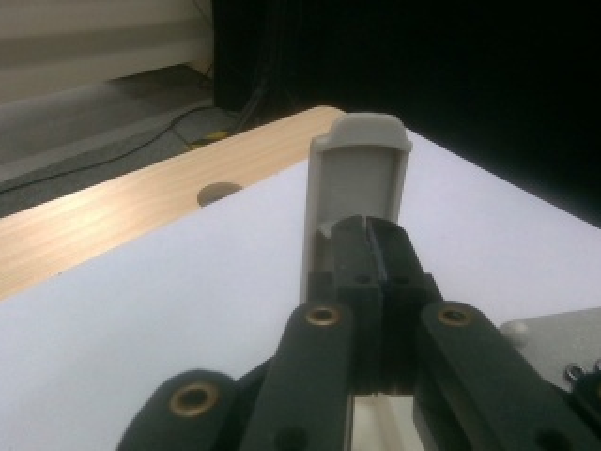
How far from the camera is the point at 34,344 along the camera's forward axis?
0.246 meters

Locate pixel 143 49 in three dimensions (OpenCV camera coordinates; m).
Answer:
(-0.541, -0.609, 1.441)

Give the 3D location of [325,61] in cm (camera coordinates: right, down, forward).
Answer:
(7.0, -44.5, 109.9)

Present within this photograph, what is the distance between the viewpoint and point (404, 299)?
0.259 ft

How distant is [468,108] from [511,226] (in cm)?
40.7

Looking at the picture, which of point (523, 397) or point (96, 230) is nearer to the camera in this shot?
point (523, 397)

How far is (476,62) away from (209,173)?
0.525 m

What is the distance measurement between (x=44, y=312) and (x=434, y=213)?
1.048ft

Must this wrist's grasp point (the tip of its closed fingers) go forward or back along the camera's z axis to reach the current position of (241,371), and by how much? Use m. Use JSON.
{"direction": "forward", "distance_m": 0.135}

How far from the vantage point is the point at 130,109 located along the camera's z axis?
5.664ft

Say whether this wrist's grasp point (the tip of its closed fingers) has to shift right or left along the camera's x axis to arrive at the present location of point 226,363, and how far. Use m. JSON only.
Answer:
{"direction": "left", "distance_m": 0.061}

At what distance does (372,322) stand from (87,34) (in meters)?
1.511

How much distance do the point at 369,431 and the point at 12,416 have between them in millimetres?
187

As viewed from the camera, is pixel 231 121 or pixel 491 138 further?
pixel 231 121

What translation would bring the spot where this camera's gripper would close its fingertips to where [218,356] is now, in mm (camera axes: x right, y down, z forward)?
(-66, 72, 140)

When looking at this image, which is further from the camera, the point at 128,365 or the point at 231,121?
the point at 231,121

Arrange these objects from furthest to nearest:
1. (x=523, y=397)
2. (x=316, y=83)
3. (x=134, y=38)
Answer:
(x=134, y=38), (x=316, y=83), (x=523, y=397)

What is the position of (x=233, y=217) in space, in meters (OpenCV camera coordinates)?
(-0.055, -0.007, 0.348)

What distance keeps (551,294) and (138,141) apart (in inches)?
60.70

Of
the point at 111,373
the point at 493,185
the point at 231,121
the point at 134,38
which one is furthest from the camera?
the point at 231,121

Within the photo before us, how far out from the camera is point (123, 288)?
28.2 centimetres

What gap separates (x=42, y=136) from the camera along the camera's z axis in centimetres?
152.2

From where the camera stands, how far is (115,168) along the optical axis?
1446 millimetres

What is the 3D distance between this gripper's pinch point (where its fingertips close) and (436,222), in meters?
0.285

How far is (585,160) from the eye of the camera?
23.47 inches

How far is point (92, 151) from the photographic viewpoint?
149.8 centimetres

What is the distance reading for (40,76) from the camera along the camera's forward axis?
4.139 feet
